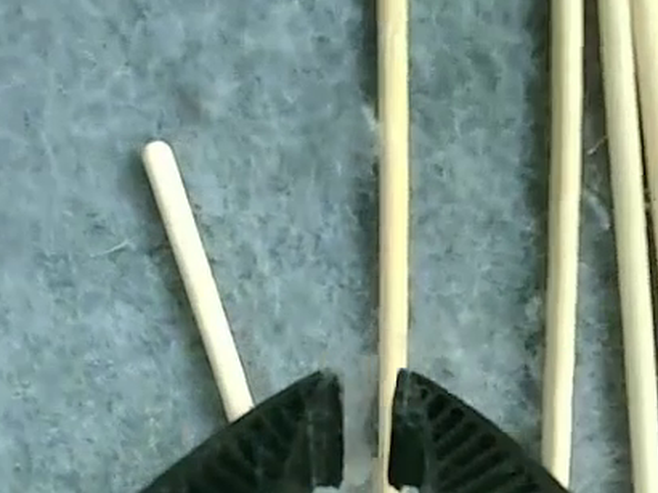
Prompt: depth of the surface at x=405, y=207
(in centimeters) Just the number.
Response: 14.0

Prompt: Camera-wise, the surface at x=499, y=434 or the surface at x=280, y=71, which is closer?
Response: surface at x=499, y=434

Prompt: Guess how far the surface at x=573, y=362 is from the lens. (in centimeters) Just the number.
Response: 14.6

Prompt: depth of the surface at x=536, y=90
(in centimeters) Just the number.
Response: 13.8

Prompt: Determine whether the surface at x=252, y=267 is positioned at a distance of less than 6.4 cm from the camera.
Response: No

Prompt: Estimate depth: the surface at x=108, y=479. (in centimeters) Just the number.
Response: 15.5

